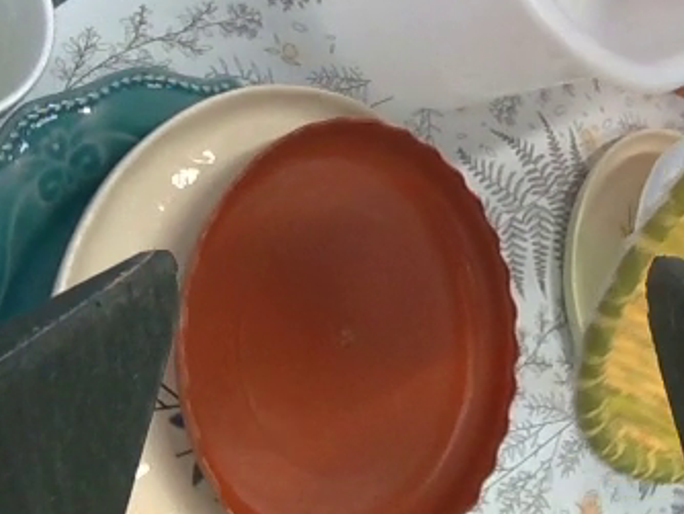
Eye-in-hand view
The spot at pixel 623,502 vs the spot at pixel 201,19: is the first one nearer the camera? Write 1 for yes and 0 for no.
0
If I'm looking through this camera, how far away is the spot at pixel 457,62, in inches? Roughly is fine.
13
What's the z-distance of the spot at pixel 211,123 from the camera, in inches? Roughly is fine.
11
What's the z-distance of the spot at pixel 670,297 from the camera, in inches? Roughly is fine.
5
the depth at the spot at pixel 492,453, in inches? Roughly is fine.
14
